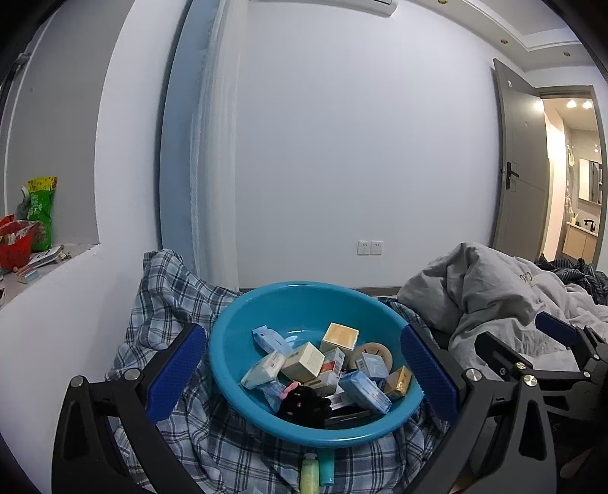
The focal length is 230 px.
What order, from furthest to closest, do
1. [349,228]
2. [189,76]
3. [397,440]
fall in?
1. [349,228]
2. [189,76]
3. [397,440]

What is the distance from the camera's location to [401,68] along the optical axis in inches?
38.75

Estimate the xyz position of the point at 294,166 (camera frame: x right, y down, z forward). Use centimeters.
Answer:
(-3.5, -48.1, 121.8)

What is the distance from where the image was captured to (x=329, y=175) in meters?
1.250

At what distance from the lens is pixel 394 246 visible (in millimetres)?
1431

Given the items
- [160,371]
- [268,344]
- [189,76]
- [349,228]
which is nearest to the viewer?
[160,371]

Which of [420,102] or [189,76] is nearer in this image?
[189,76]

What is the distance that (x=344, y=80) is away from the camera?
1.023 metres

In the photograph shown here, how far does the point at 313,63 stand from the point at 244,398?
1440 mm

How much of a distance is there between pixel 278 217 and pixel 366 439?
123.8cm

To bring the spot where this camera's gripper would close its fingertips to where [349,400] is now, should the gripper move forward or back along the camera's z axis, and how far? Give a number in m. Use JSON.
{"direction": "forward", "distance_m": 0.111}

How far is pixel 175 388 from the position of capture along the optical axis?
2.91 inches

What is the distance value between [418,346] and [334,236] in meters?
1.319

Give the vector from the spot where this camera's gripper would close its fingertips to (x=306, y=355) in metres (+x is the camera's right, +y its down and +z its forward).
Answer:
(0.008, 0.104, 0.169)

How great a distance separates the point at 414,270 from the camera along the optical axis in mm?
1501

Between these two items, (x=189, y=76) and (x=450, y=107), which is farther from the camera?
(x=450, y=107)

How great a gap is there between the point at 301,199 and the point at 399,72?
1029 mm

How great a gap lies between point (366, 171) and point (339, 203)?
249 millimetres

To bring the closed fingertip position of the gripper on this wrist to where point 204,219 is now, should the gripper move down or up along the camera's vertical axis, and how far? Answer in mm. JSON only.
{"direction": "up", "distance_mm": 156}

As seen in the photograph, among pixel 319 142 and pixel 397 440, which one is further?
pixel 319 142

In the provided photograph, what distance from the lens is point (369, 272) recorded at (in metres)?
1.492

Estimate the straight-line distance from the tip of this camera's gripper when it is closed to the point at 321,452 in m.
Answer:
0.219

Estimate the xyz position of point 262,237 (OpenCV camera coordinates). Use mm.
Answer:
(-230, -100, 1366)

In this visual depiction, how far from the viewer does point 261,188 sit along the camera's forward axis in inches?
49.30

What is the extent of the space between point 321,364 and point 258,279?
1198 mm

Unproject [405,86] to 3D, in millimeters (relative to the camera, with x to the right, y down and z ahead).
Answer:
(627, -1009, 1034)

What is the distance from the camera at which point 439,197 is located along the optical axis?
4.316 feet
